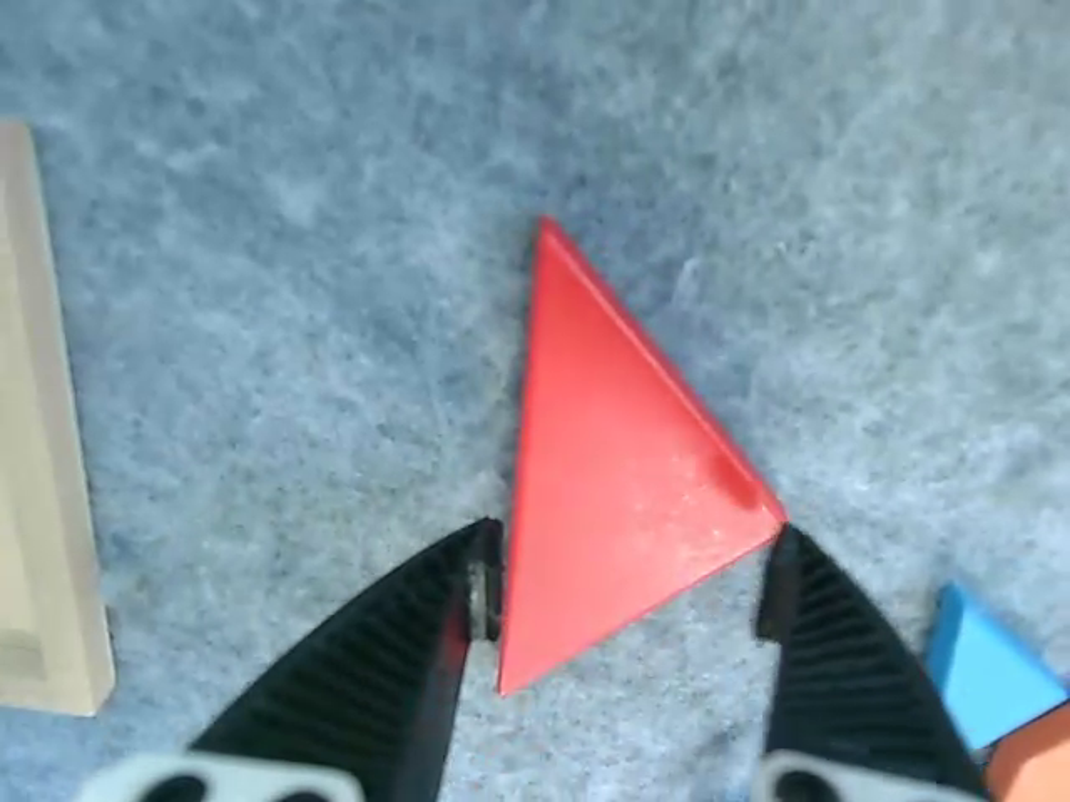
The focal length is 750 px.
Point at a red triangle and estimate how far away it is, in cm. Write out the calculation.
Location: (637, 502)
Opposite edges: (519, 456), (757, 477)
Span in the image = √((757 - 519)² + (477 - 456)²) = 239 px
True span ≈ 4.2 cm
Depth = focal length · true span / span in the image = 750 · 4.2 / 239 = 13.2 cm
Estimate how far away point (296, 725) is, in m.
0.081
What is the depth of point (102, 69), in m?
0.113
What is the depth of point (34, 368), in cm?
12.8
